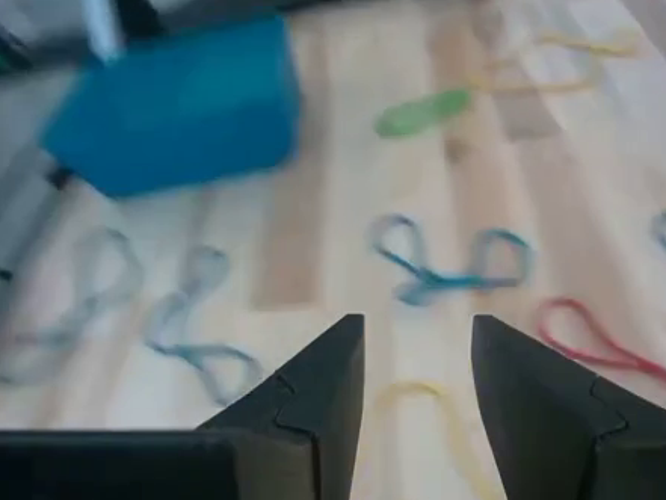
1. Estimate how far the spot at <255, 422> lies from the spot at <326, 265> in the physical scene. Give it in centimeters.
About 25.1 cm.
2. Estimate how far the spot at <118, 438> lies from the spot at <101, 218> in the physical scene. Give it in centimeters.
About 41.1 cm.
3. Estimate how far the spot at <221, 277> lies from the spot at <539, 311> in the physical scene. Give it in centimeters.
About 19.9 cm.
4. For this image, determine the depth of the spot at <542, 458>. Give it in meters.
About 0.070 m.
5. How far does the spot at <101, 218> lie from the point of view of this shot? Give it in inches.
About 16.1 in.
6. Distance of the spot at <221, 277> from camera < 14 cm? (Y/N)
N.
